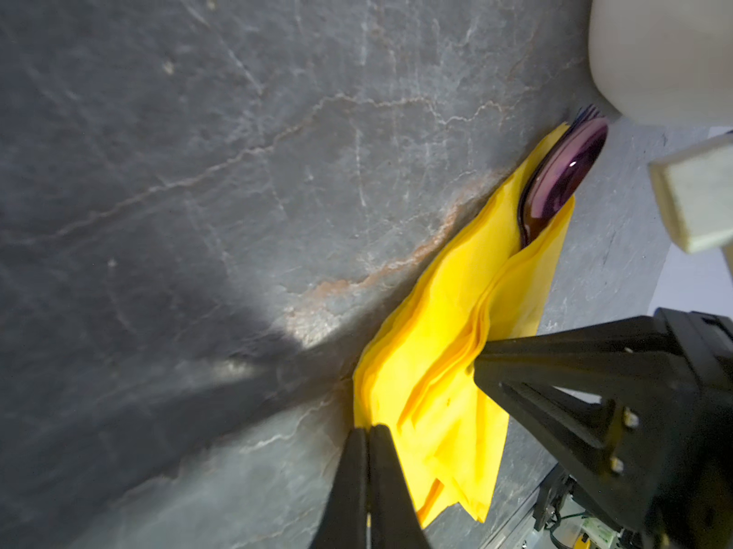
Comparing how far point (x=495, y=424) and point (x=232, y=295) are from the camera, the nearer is point (x=232, y=295).
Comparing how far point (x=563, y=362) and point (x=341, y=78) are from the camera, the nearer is point (x=341, y=78).
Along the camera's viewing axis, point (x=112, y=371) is 7 centimeters out.
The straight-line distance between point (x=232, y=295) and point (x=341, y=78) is 6 centimeters.
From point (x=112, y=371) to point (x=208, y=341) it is 2 centimeters.
